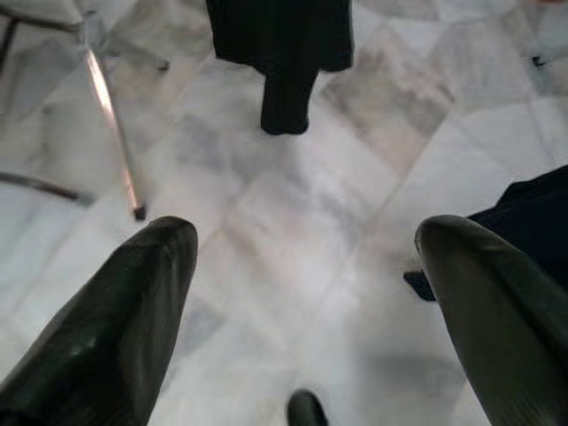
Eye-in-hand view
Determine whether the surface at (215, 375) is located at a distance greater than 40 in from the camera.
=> no
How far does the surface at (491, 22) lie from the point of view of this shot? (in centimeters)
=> 109.1 cm.
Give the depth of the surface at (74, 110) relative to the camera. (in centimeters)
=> About 92.9 cm.
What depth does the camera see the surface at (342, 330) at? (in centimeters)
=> It's roughly 74.1 cm from the lens.
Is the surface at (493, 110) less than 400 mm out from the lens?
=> no
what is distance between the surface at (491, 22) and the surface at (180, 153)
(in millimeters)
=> About 993 mm.
